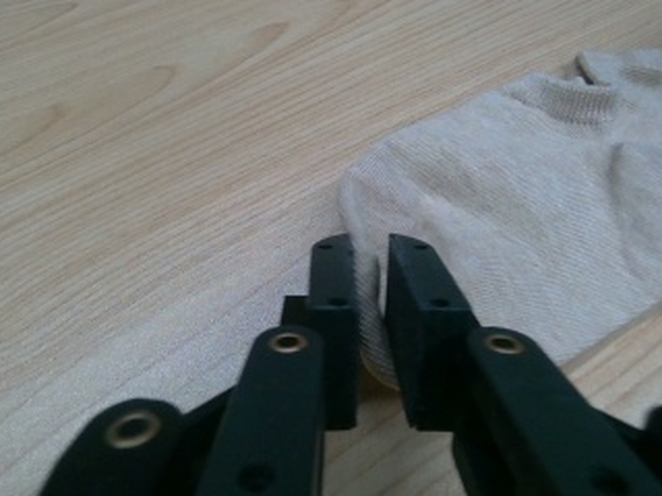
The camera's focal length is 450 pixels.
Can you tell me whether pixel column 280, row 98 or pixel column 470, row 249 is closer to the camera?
pixel column 470, row 249
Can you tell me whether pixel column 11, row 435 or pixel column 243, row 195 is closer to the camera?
pixel column 11, row 435
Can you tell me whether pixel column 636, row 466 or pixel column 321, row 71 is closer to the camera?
pixel column 636, row 466
